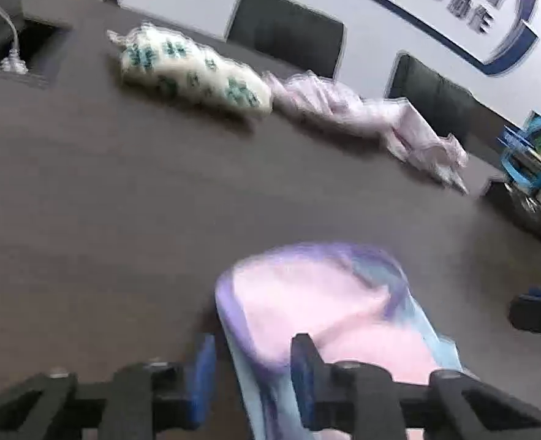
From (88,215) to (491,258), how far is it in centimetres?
50.3

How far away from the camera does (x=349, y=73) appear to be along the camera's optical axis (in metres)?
2.93

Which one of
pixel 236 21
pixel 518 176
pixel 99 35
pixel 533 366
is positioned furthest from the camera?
pixel 236 21

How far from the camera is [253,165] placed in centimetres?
43.6

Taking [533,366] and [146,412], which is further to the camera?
[533,366]

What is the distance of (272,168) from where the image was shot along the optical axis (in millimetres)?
455

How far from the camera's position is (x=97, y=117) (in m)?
0.38

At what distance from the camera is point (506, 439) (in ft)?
0.20

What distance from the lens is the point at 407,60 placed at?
5.806 feet

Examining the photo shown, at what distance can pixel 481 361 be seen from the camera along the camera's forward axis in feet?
1.03

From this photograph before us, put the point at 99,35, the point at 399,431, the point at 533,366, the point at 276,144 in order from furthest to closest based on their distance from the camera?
the point at 99,35 > the point at 276,144 > the point at 533,366 > the point at 399,431

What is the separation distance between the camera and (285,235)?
347 millimetres

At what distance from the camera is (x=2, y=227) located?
0.21 meters

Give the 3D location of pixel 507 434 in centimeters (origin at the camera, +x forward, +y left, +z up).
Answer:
(6.3, -4.0, -3.6)

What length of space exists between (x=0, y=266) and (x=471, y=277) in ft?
1.45

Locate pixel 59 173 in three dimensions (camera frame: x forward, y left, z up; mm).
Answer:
(279, 139, 32)

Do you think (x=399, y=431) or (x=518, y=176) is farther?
(x=518, y=176)

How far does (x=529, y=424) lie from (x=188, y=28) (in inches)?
42.97

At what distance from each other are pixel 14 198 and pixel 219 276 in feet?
0.43

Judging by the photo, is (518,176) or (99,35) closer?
(99,35)

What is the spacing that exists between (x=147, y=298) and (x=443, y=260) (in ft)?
1.13

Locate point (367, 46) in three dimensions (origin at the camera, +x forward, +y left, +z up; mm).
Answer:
(2848, -650, 1160)

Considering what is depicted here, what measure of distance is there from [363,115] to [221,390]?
22.23 inches
